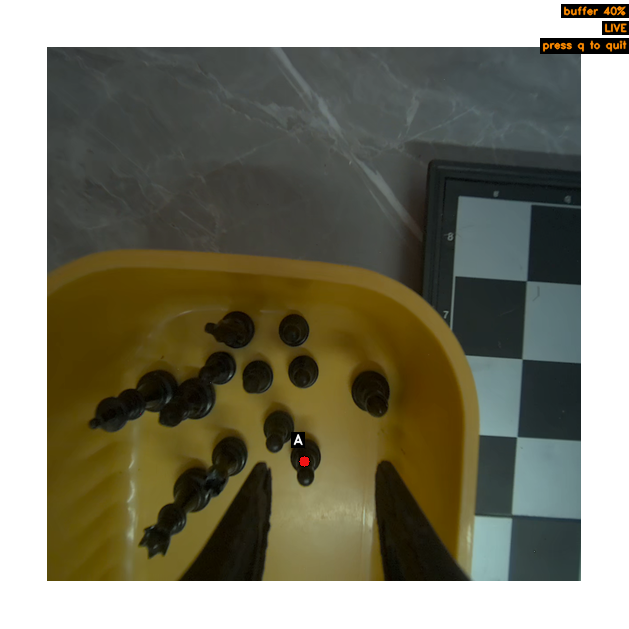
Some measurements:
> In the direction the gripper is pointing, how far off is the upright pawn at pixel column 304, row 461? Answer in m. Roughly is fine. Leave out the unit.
0.04
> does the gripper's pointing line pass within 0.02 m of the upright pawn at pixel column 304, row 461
no
